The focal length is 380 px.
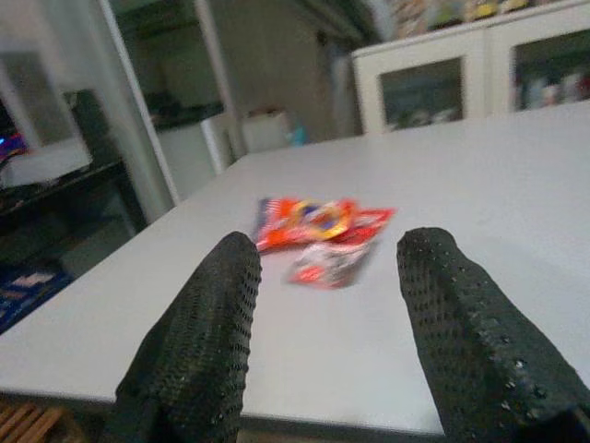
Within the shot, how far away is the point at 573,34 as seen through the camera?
96.0 centimetres

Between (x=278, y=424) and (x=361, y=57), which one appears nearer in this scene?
(x=278, y=424)

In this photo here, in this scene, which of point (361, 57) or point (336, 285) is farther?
point (361, 57)

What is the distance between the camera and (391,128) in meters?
1.170

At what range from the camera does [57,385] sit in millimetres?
297

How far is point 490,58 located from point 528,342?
116.3 cm

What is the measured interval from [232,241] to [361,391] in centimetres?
17.1

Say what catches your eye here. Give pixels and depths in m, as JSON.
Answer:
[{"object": "small wrapper", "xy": [329, 266], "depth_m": 0.351}, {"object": "red wrapper", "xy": [318, 219], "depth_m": 0.430}]

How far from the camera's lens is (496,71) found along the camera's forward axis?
1017 mm

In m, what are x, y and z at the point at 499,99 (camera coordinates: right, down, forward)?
(0.578, -0.346, 1.045)

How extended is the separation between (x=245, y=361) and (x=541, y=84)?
1290mm

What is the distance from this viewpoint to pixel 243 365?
0.078 metres

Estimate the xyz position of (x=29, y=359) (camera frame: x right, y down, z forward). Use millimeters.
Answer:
(-243, 126, 339)

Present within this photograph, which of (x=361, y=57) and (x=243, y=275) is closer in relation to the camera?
(x=243, y=275)

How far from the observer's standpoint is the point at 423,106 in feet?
3.685

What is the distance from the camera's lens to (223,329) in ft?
0.215

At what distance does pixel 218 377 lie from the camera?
0.202ft

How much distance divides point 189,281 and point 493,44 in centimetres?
117.5
